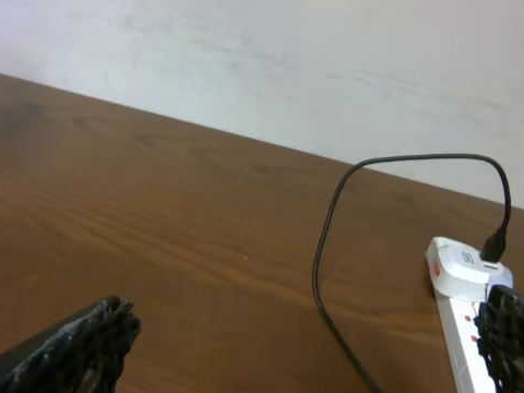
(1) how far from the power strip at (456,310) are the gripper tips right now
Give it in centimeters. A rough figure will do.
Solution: The gap is 28 centimeters.
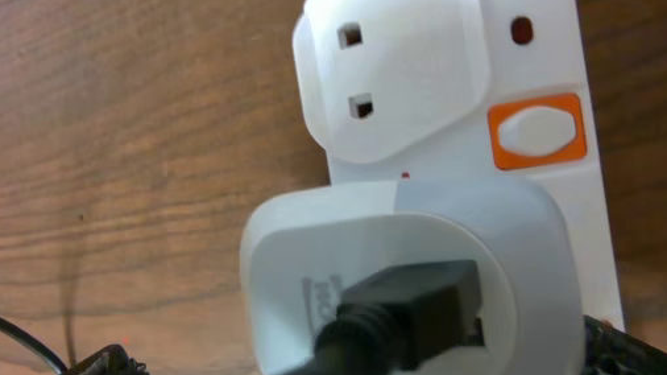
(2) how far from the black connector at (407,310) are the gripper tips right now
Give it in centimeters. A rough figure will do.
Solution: The gap is 5 centimeters.
